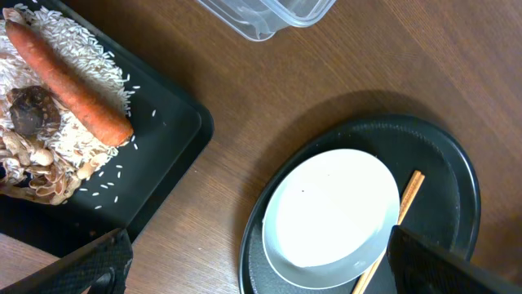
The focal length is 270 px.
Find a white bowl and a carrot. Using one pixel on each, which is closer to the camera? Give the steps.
White bowl: pixel (332, 212), depth ≈ 34.3 cm
Carrot: pixel (106, 122), depth ≈ 22.7 cm
Comparison: 22.7 < 34.3
Answer: carrot
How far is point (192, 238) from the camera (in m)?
0.308
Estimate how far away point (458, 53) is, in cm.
34.7
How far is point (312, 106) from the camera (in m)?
0.311
